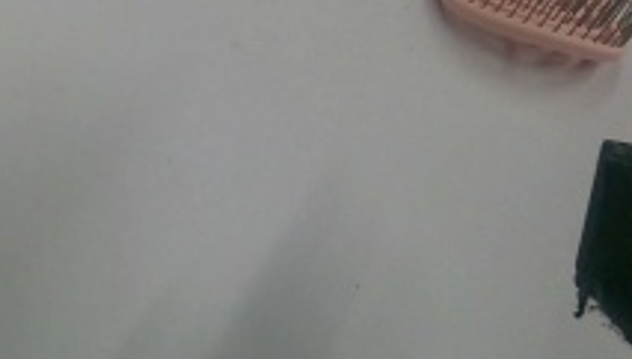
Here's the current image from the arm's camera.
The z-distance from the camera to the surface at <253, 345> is 6.3 in.
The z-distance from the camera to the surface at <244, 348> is 6.2 in.
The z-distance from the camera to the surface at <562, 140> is 9.1 in.
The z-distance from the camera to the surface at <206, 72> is 8.0 in.
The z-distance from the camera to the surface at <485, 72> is 9.5 in.
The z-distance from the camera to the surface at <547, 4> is 9.9 in.
